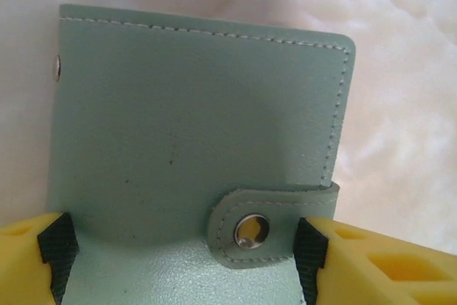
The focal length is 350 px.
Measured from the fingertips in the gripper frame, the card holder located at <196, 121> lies 0 cm right, 3 cm up and 1 cm forward.
